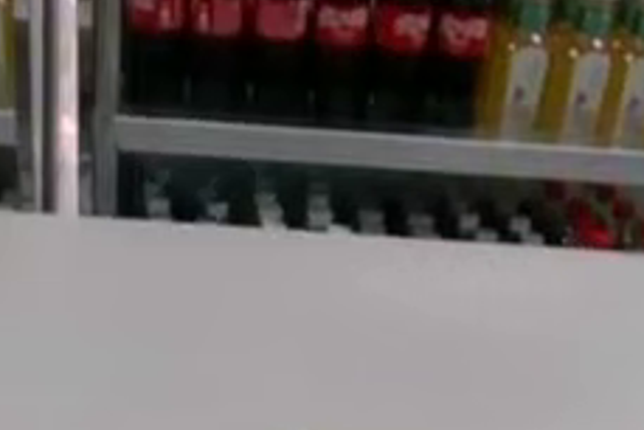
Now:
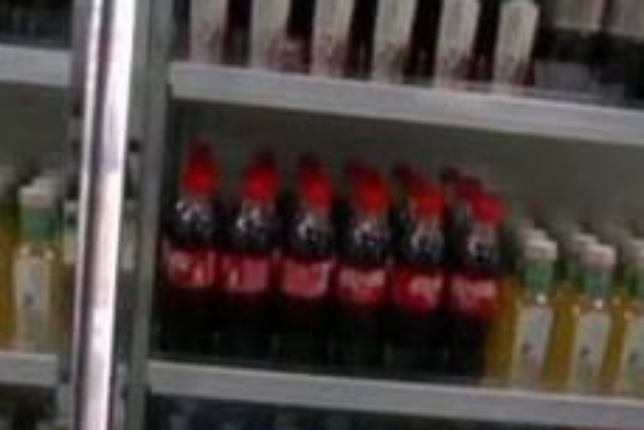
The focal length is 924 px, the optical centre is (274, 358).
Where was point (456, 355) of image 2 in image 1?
[444, 103]
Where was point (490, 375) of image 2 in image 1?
[480, 125]
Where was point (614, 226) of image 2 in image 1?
out of view
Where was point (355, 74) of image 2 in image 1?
out of view
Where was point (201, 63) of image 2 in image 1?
out of view
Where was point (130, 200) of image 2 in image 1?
out of view
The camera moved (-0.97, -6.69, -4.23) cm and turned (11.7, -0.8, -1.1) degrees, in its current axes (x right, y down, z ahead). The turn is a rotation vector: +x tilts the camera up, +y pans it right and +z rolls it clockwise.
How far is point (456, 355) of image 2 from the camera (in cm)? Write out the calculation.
In image 1: (444, 103)
Lens distortion: small
Corrected for the turn = (444, 103) rotated by (-11.7, 0.8, 1.1) degrees = (454, 301)
Disparity in y = 301 − 355 = -54 px
Pixels from centre = 301 − 358 = -57 px
Depth = (focal length × move down − pixels from centre × move ahead) ÷ disparity = (924 × (-6.69) − (-57) × (-4.23)) ÷ (-54) = (-6181.56 − 241.11) ÷ (-54) = -6422.67 ÷ (-54) = 118.9 cm
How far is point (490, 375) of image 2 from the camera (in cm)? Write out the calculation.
In image 1: (480, 125)
Lens distortion: small
Corrected for the turn = (480, 125) rotated by (-11.7, 0.8, 1.1) degrees = (490, 322)
Disparity in y = 322 − 375 = -53 px
Pixels from centre = 322 − 358 = -36 px
Depth = (focal length × move down − pixels from centre × move ahead) ÷ disparity = (924 × (-6.69) − (-36) × (-4.23)) ÷ (-53) = (-6181.56 − 152.28) ÷ (-53) = -6333.84 ÷ (-53) = 119.5 cm
